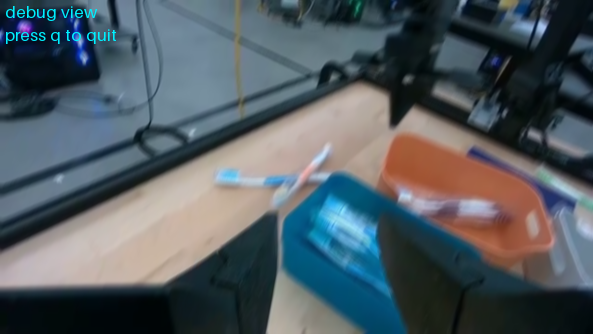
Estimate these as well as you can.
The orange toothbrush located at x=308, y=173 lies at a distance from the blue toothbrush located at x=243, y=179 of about 0.09 m.
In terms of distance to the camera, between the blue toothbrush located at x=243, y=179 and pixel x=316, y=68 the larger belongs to pixel x=316, y=68.
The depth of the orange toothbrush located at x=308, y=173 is 0.44 m.
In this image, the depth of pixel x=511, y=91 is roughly 0.63 m.
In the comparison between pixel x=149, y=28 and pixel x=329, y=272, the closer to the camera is pixel x=329, y=272.
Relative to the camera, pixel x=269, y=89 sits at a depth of 2.59 m.
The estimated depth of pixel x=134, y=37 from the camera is 2.62 m.
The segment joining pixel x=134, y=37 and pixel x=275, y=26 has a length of 1.99 m.
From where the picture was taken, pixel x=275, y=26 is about 4.05 m away.
